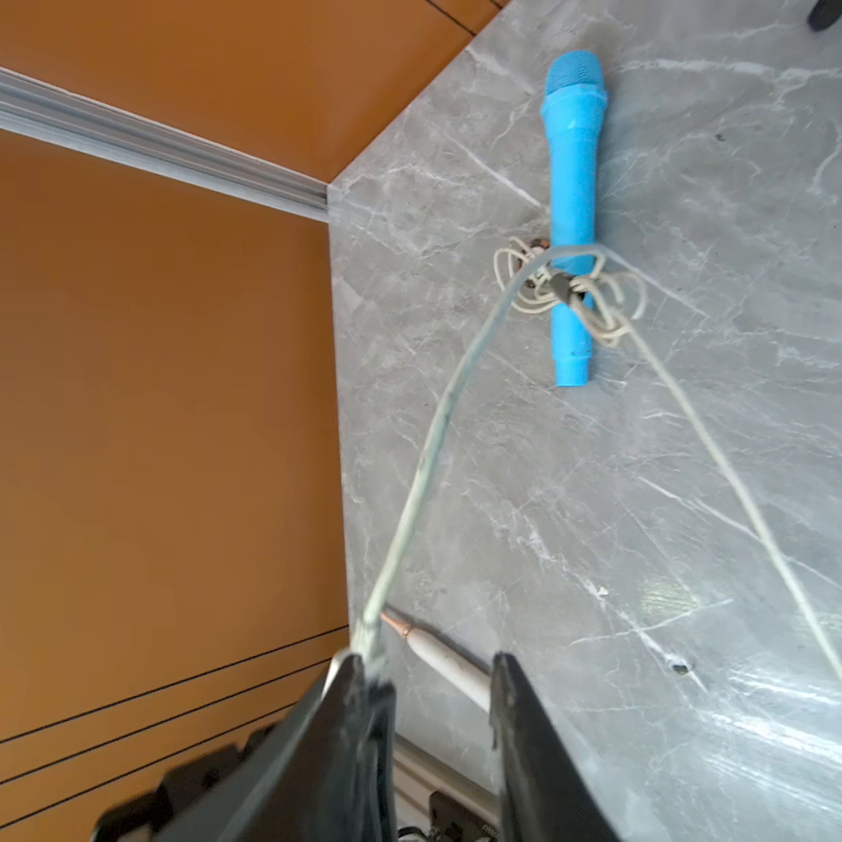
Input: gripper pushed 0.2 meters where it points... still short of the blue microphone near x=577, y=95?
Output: yes
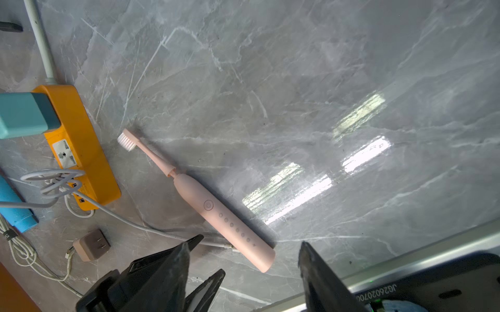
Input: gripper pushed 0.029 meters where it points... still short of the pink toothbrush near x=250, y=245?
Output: yes
